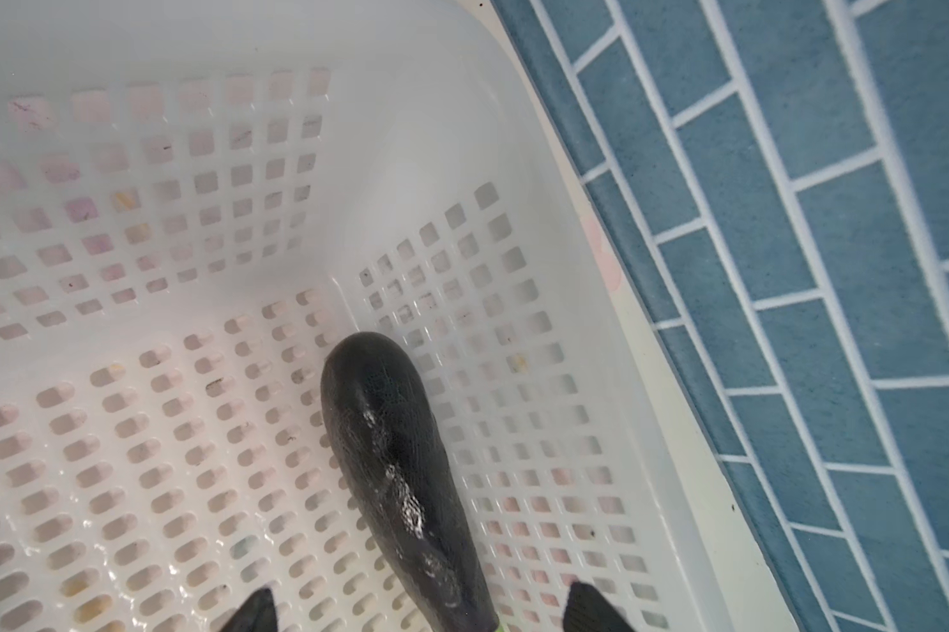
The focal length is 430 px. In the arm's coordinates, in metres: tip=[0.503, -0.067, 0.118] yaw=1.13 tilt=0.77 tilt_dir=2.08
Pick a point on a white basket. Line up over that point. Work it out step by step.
White basket: pixel (166, 165)
Going straight down, the gripper lands at: (296, 517)
Offset right in the picture ≈ -0.054 m
Offset up in the picture ≈ 0.101 m
Picture right, in the arm's axes = (cos(yaw), sin(yaw)) = (cos(1.13), sin(1.13)) = (0.427, 0.904)
Picture up, in the arm's axes = (-sin(yaw), cos(yaw)) = (-0.904, 0.427)
Move = offset right * picture right + offset up * picture up = -0.054 * (0.427, 0.904) + 0.101 * (-0.904, 0.427) = (-0.114, -0.006) m
New position = tip + move = (0.503, -0.067) + (-0.114, -0.006) = (0.389, -0.073) m
Distance to move = sqrt((-0.114)^2 + (-0.006)^2) = 0.114 m
Already lined up (within 0.02 m)? 0.114 >= 0.02, so no
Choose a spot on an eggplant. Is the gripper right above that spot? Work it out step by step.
Eggplant: pixel (379, 418)
Going straight down, the gripper lands at: (296, 517)
Offset right in the picture ≈ 0.020 m
Offset up in the picture ≈ 0.038 m
Picture right, in the arm's axes = (cos(yaw), sin(yaw)) = (cos(1.13), sin(1.13)) = (0.427, 0.904)
Picture up, in the arm's axes = (-sin(yaw), cos(yaw)) = (-0.904, 0.427)
Move = offset right * picture right + offset up * picture up = 0.020 * (0.427, 0.904) + 0.038 * (-0.904, 0.427) = (-0.026, 0.034) m
New position = tip + move = (0.503, -0.067) + (-0.026, 0.034) = (0.477, -0.033) m
Distance to move = sqrt((-0.026)^2 + 0.034^2) = 0.043 m
Lined up (within 0.02 m)? 0.043 >= 0.02, so no
